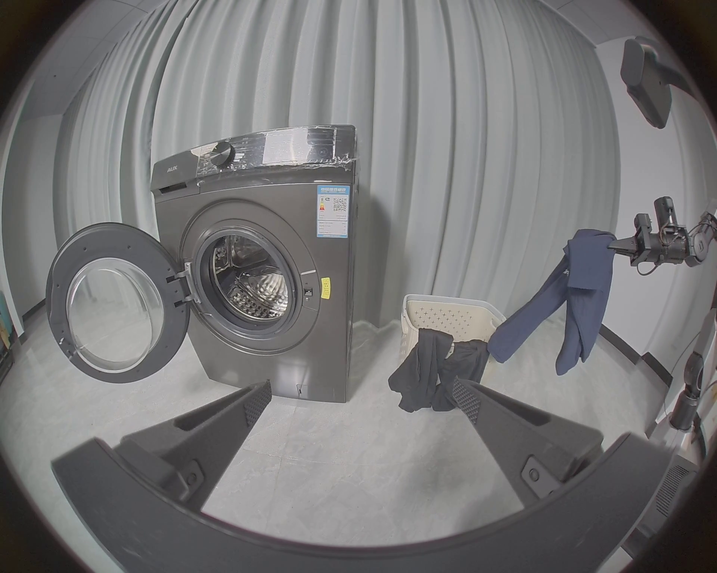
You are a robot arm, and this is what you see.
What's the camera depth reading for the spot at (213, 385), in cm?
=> 64.3
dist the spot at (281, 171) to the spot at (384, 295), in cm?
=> 76.2
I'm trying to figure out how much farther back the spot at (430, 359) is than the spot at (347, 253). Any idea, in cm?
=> 9.3
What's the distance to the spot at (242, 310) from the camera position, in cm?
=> 60.2
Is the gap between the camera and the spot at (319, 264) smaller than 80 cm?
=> yes
